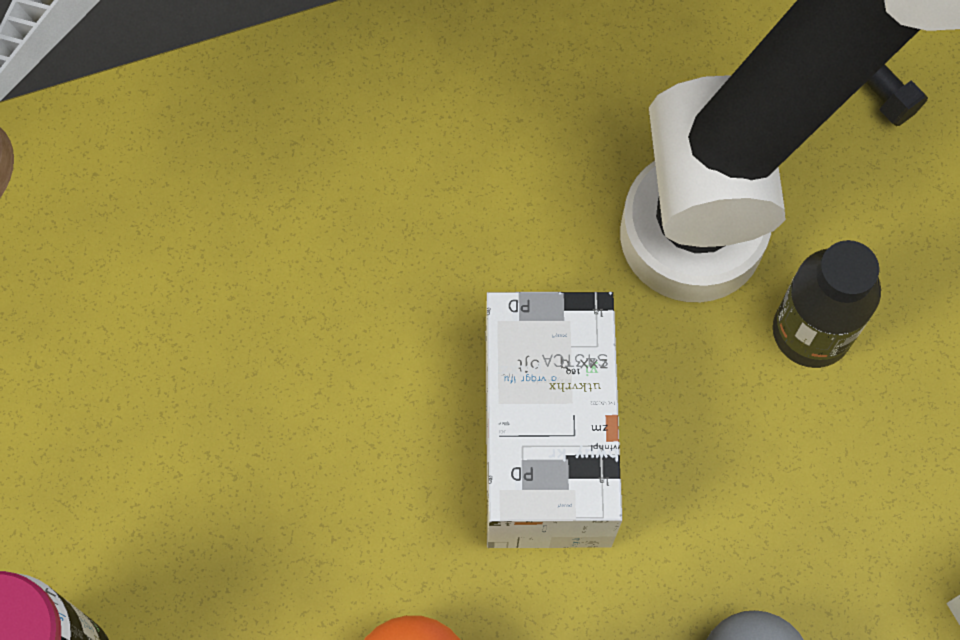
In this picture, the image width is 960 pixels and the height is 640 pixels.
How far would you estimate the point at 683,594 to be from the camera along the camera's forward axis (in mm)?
884

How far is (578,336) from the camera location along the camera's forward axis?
862 millimetres

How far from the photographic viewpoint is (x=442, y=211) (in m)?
0.960

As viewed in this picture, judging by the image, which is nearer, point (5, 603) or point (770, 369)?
point (5, 603)

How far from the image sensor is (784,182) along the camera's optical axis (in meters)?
0.968

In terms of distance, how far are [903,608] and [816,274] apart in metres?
0.189

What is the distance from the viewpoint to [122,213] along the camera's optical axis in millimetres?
958

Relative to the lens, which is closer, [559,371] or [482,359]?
[559,371]

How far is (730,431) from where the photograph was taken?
0.916m

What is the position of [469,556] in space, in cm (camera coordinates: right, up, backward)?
(-0.6, -12.9, -89.1)

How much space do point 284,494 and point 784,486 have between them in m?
0.276

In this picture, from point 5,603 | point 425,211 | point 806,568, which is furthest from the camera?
point 425,211

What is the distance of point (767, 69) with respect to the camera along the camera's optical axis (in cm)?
75.3

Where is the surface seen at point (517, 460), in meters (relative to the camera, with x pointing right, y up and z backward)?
(0.019, -0.072, -0.839)

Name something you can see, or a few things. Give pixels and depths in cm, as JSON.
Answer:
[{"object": "bottle", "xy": [828, 304], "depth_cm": 85.7}]

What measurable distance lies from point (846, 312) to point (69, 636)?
0.424 metres

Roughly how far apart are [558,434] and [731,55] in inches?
11.44

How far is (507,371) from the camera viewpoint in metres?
0.855
